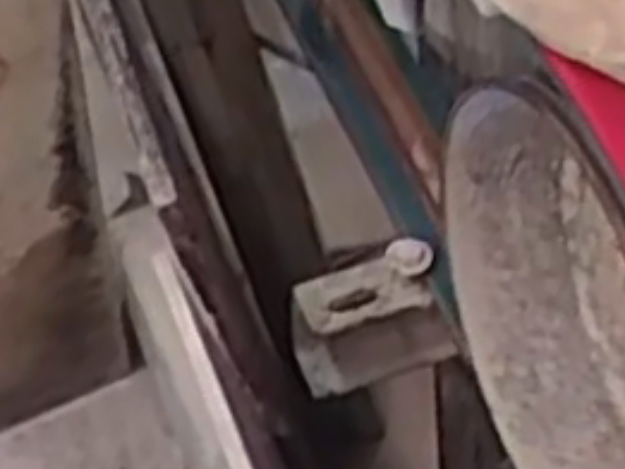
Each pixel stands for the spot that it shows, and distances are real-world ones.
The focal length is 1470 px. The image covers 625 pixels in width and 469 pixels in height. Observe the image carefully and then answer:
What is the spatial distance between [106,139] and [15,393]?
0.263 metres

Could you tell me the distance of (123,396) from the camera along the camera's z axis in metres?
1.417

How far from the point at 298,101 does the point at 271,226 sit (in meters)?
0.282

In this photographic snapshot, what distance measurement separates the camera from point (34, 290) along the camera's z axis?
4.229ft

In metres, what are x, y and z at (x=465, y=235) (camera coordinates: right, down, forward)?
(0.089, 0.001, 0.847)

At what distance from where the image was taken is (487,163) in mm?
834

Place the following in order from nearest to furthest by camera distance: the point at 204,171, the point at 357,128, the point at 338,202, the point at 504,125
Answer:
1. the point at 504,125
2. the point at 357,128
3. the point at 204,171
4. the point at 338,202

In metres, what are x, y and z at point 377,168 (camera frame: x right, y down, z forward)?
(0.049, -0.049, 1.106)

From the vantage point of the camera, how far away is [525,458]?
0.846 meters

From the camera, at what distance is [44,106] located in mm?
1123

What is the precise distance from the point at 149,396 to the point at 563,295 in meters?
0.633

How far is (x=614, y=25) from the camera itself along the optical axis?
0.613 m

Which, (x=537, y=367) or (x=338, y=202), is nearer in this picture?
(x=537, y=367)

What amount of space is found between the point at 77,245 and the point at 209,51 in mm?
250

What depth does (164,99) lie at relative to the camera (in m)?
1.127

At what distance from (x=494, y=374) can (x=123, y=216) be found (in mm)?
552

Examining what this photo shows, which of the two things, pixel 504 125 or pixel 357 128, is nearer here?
pixel 504 125

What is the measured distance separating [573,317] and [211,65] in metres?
0.373

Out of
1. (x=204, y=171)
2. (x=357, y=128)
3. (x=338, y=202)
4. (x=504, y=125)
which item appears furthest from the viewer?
(x=338, y=202)

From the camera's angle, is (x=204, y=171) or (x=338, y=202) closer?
(x=204, y=171)

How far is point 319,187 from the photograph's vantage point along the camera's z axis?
1437 millimetres

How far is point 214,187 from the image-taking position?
3.948ft

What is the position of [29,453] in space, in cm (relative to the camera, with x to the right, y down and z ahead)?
(-27.0, 20.9, 139.7)
